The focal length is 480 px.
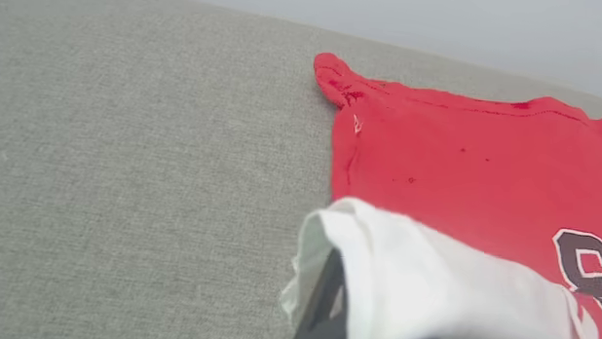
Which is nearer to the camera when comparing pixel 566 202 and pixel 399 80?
pixel 566 202

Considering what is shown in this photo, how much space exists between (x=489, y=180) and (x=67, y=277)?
0.250 meters

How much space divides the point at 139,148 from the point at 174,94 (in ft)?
0.196

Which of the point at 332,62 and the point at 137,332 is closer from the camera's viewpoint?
the point at 137,332

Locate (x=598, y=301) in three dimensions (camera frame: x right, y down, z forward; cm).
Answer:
(16.8, 7.4, 24.1)

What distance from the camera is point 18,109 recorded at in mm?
314

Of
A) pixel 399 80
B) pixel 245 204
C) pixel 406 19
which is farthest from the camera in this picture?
pixel 406 19

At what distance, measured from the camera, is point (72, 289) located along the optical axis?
0.746ft

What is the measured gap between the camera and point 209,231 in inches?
10.11

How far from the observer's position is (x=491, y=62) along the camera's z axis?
668 mm

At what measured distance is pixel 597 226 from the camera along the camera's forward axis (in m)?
0.292

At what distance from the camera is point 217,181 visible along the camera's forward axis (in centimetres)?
28.4

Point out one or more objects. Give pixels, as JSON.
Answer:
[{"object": "sleeve", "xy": [450, 291]}]

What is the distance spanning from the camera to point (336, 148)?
12.29 inches

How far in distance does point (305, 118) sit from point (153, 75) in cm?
10.9

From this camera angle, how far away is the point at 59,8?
1.388ft

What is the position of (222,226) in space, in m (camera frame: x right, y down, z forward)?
(-0.040, 0.030, 0.260)

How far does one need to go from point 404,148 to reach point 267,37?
17.7 centimetres
